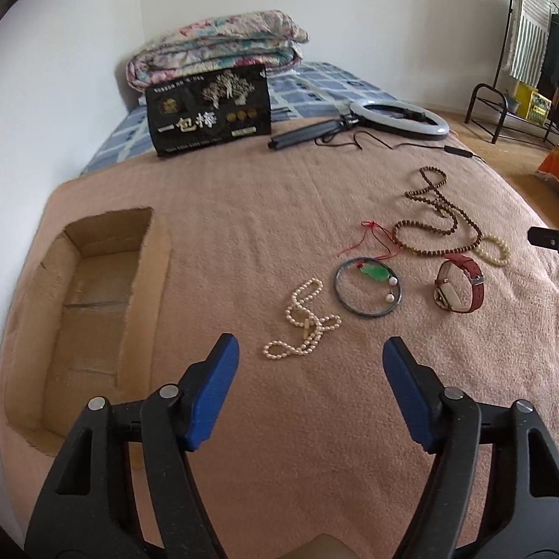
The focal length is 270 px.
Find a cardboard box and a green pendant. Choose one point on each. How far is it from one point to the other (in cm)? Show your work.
Cardboard box: at (100, 356), depth: about 19.9 cm
Green pendant: at (377, 272), depth: about 27.3 cm
Difference in the image plane: about 29.8 cm
Depth difference = 27.3 - 19.9 = 7.4 cm
Straight-line distance = sqrt(difference in the image plane^2 + depth difference^2) = sqrt(29.8^2 + 7.4^2) = 30.7 cm
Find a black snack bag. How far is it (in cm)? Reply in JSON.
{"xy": [195, 111], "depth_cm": 39.5}
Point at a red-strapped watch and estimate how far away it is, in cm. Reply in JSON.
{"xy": [446, 297], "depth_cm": 24.9}
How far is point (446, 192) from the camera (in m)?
0.372
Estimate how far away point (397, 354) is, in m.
0.095
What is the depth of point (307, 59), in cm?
121.8
